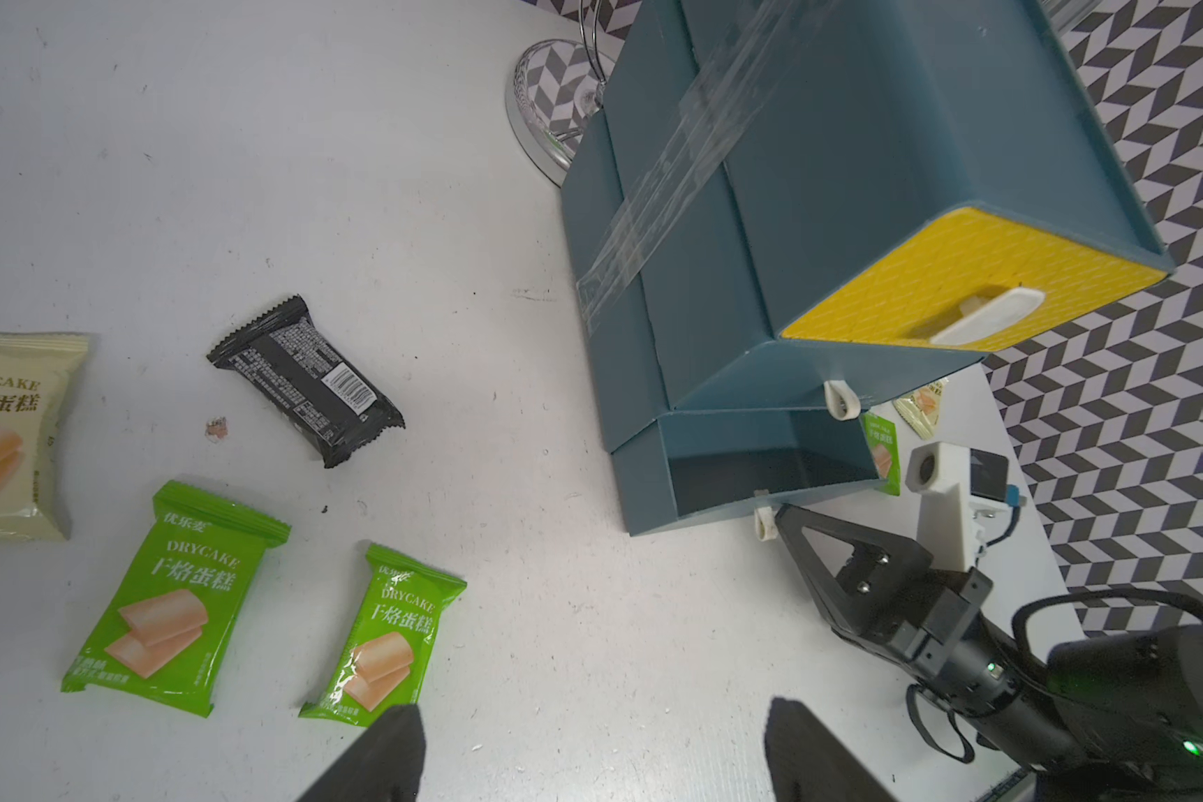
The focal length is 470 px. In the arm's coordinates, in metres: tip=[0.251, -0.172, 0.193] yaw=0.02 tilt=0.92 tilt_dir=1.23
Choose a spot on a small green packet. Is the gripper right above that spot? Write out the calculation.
Small green packet: at (383, 636)
Where the gripper would land: (409, 652)
Error right in the picture ~ -0.014 m
Error up in the picture ~ 0.007 m
Picture right, in the arm's axes = (cos(yaw), sin(yaw)) = (cos(0.02), sin(0.02)) = (1.000, 0.020)
Picture up, in the arm's axes = (-sin(yaw), cos(yaw)) = (-0.020, 1.000)
Move = error right * picture right + error up * picture up = -0.014 * (1.000, 0.020) + 0.007 * (-0.020, 1.000) = (-0.014, 0.007) m
Target = tip + move = (0.251, -0.172) + (-0.014, 0.007) = (0.237, -0.165) m
Distance to move = sqrt((-0.014)**2 + 0.007**2) = 0.016 m
Lined up (within 0.02 m)? 0.016 < 0.02, so yes
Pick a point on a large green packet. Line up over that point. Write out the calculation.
Large green packet: at (174, 601)
Where the gripper would land: (409, 652)
Error right in the picture ~ -0.103 m
Error up in the picture ~ 0.022 m
Picture right, in the arm's axes = (cos(yaw), sin(yaw)) = (cos(0.02), sin(0.02)) = (1.000, 0.020)
Picture up, in the arm's axes = (-sin(yaw), cos(yaw)) = (-0.020, 1.000)
Move = error right * picture right + error up * picture up = -0.103 * (1.000, 0.020) + 0.022 * (-0.020, 1.000) = (-0.103, 0.020) m
Target = tip + move = (0.251, -0.172) + (-0.103, 0.020) = (0.148, -0.152) m
Distance to move = sqrt((-0.103)**2 + 0.020**2) = 0.105 m
Lined up before moving (within 0.02 m)? 0.105 >= 0.02, so no
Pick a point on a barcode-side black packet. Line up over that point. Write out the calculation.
Barcode-side black packet: at (306, 381)
Where the gripper would land: (409, 652)
Error right in the picture ~ -0.068 m
Error up in the picture ~ 0.127 m
Picture right, in the arm's axes = (cos(yaw), sin(yaw)) = (cos(0.02), sin(0.02)) = (1.000, 0.020)
Picture up, in the arm's axes = (-sin(yaw), cos(yaw)) = (-0.020, 1.000)
Move = error right * picture right + error up * picture up = -0.068 * (1.000, 0.020) + 0.127 * (-0.020, 1.000) = (-0.071, 0.126) m
Target = tip + move = (0.251, -0.172) + (-0.071, 0.126) = (0.180, -0.046) m
Distance to move = sqrt((-0.071)**2 + 0.126**2) = 0.145 m
Lined up before moving (within 0.02 m)? 0.145 >= 0.02, so no
